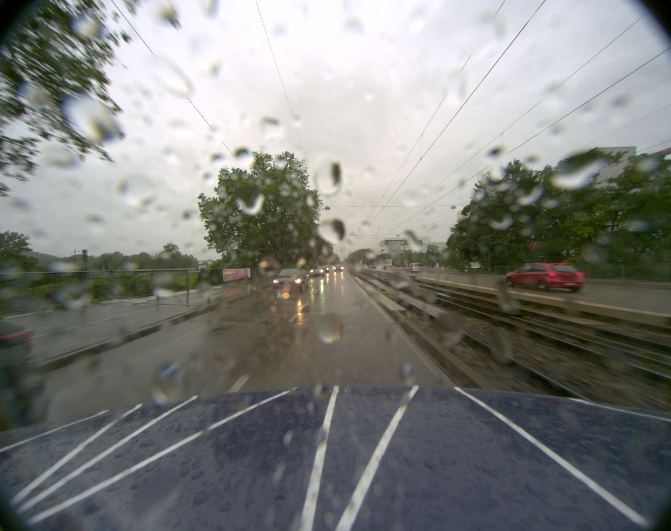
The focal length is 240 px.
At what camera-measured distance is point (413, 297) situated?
39.9 ft

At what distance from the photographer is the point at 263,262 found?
34.5 metres

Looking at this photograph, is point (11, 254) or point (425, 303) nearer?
point (425, 303)

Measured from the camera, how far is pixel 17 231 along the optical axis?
1705 inches

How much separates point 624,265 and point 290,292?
2799cm

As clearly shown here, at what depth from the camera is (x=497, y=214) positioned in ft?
117

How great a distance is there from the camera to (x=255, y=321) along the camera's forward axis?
698 centimetres

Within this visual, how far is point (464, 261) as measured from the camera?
7396 cm

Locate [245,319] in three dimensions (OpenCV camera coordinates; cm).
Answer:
(-280, 157, 725)

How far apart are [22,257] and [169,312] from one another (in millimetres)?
61418

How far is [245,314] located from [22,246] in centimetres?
6437

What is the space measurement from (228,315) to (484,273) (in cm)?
3127

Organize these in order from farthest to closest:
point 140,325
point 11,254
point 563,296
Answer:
1. point 11,254
2. point 563,296
3. point 140,325

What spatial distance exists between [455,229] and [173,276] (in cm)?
3990

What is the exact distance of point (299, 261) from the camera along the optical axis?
55097 millimetres

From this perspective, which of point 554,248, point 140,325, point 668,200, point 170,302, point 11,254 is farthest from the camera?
point 11,254

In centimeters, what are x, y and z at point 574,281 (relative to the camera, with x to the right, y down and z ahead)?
(1049, 59, 1040)

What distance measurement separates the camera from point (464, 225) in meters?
39.6

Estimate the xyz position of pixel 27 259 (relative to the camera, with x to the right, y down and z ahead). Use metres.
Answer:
(-55.47, -1.46, 42.21)

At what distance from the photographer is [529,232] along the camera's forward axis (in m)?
30.0

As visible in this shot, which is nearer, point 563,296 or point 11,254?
point 563,296

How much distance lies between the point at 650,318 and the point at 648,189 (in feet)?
82.7
